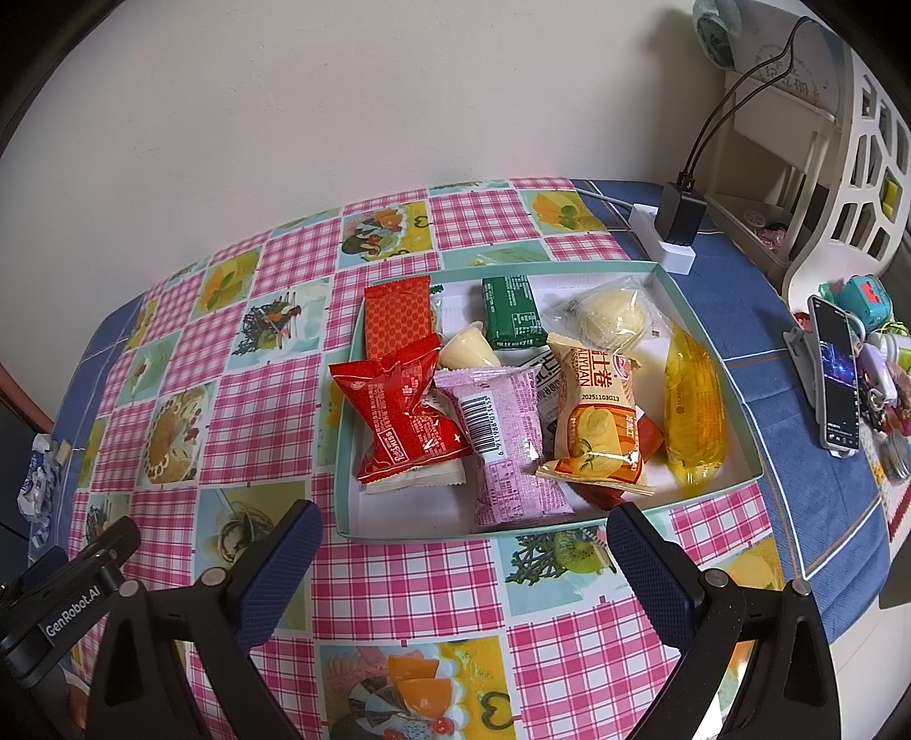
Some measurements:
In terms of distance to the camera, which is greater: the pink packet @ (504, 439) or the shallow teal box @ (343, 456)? shallow teal box
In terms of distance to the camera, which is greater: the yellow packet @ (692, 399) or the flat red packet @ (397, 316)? flat red packet
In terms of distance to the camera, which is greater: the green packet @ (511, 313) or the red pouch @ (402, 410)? green packet
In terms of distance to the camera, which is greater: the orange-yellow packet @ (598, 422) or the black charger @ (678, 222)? black charger
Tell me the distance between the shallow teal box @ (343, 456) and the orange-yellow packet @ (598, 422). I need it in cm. 16.2
